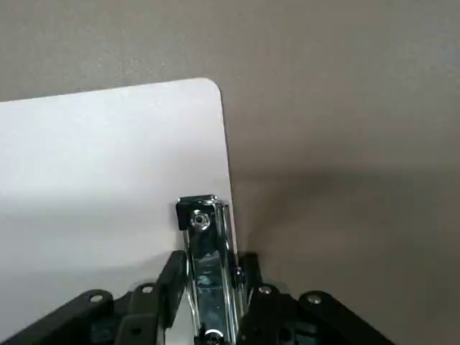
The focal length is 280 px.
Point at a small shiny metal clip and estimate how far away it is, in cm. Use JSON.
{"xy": [214, 287], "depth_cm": 14.2}
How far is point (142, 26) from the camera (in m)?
0.141
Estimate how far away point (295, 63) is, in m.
0.141
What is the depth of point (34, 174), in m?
0.153
